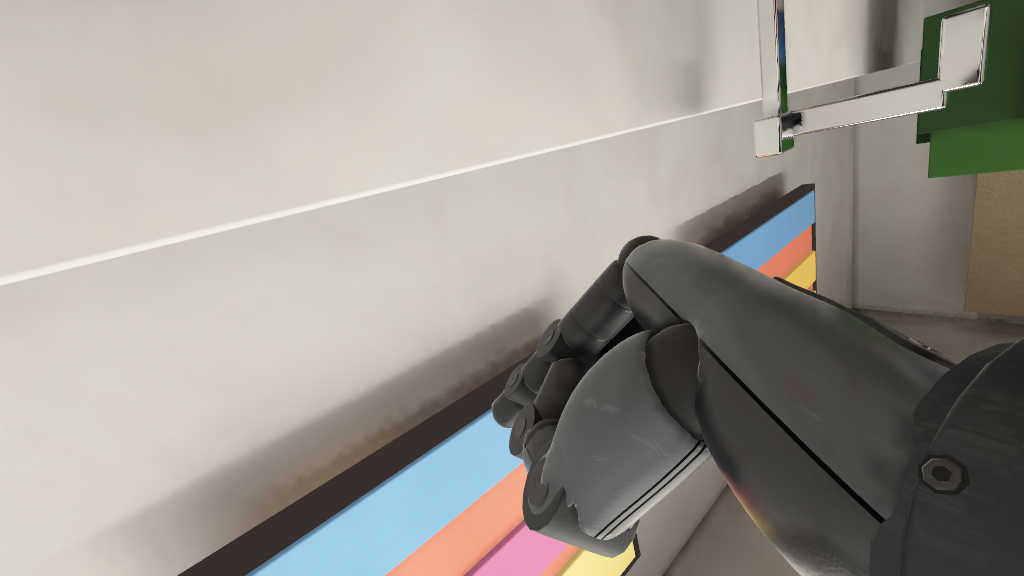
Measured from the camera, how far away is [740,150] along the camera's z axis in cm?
181.5

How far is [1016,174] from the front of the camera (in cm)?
230.0

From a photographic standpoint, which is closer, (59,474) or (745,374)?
(745,374)

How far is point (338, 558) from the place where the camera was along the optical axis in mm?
668

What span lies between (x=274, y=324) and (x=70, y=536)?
0.39 meters

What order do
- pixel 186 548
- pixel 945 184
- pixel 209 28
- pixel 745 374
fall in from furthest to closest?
pixel 945 184 > pixel 186 548 > pixel 209 28 > pixel 745 374

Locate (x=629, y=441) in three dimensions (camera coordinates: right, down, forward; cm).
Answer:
(2.4, 3.2, 8.2)

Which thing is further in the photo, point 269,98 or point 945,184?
point 945,184

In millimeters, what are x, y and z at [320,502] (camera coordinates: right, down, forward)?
(-317, 355, 658)

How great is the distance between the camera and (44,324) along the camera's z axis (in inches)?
21.60

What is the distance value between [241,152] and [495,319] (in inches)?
29.74

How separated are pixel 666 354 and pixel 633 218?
4.451 feet

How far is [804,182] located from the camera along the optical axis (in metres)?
2.37

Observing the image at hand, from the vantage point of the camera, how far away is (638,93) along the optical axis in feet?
2.07

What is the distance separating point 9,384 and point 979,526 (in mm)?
880

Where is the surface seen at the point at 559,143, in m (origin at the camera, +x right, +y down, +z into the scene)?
(0.064, -0.194, 0.534)

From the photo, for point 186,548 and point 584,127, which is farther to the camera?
point 186,548

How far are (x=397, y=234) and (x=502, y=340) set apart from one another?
0.39 metres

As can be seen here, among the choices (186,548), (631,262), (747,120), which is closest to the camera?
(631,262)

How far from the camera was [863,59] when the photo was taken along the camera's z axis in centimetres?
139.9

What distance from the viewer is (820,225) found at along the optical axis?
2.63 m

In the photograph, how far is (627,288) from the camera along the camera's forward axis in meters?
0.12

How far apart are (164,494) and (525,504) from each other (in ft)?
2.72
